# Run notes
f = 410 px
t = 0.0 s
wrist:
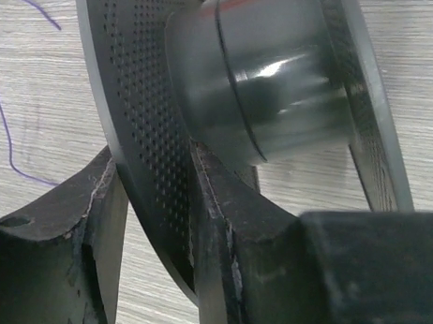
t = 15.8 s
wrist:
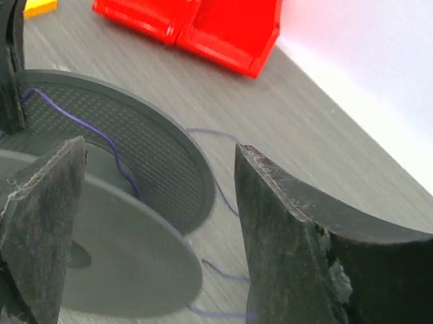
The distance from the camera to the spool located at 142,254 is 0.24 m.
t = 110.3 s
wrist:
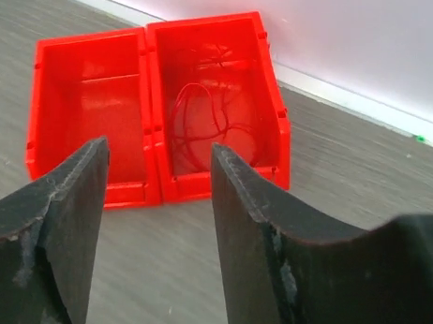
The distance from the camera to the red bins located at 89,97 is 0.48 m.
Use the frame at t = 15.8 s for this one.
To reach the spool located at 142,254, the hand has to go left.
